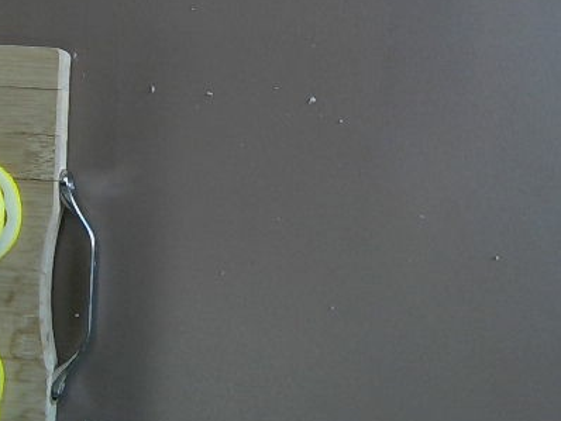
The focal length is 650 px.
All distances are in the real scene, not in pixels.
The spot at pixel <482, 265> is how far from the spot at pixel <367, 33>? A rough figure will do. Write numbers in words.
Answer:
Five inches.
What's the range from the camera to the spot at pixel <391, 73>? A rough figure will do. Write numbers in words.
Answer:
Thirteen inches.
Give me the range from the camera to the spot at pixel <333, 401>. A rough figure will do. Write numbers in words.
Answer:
Fourteen inches.
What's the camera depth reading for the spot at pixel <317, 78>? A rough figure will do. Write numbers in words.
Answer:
Thirteen inches.
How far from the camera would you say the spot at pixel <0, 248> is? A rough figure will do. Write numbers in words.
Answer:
Twelve inches.
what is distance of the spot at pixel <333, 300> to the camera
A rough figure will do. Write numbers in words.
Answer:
Thirteen inches.
